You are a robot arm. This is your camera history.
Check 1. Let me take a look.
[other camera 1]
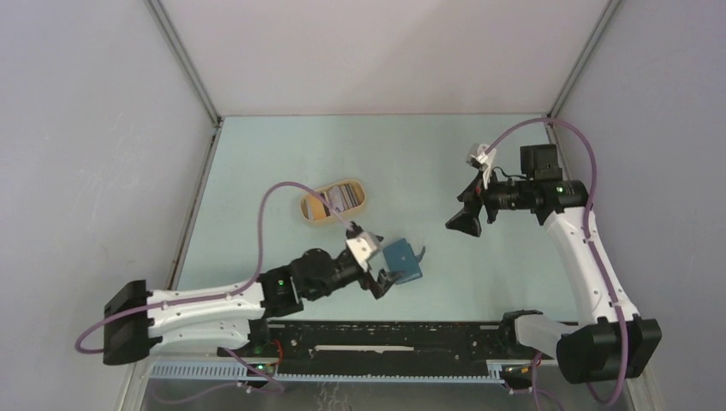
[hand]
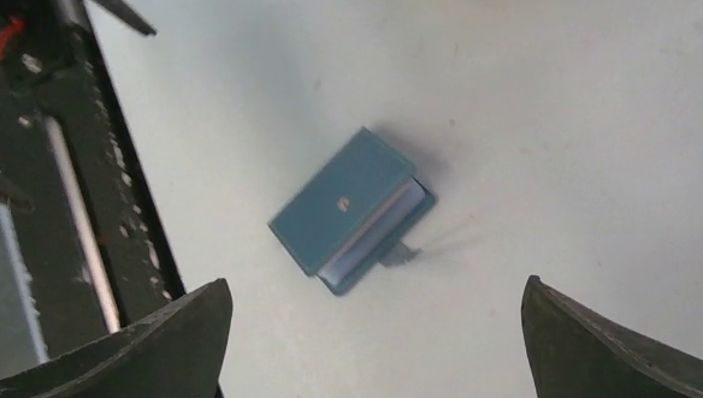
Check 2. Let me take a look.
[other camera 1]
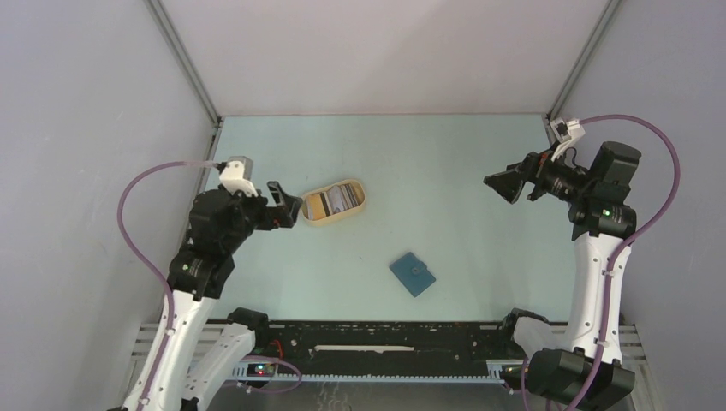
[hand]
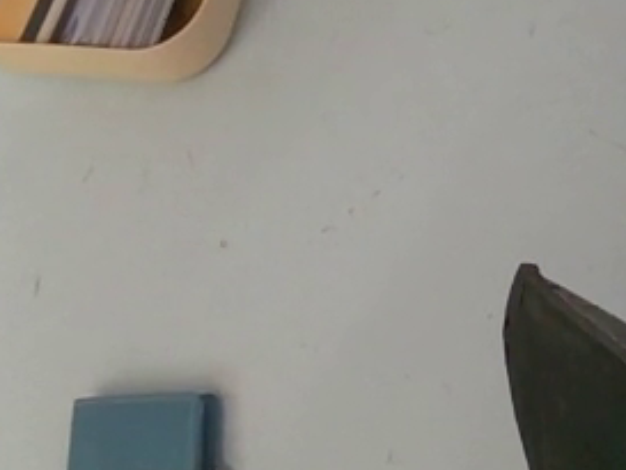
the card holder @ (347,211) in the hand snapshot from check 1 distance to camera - 35.6 centimeters
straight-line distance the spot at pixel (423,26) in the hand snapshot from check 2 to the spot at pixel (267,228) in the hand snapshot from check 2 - 13.9 centimeters
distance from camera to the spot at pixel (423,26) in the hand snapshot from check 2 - 54.0 centimeters
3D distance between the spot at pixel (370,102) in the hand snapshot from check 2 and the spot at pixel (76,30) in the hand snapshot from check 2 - 18.1 centimeters
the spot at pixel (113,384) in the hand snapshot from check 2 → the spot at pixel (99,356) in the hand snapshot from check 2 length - 1.9 centimeters
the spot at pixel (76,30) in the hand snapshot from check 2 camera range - 57.1 centimeters
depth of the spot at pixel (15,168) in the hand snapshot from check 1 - 49.1 centimeters
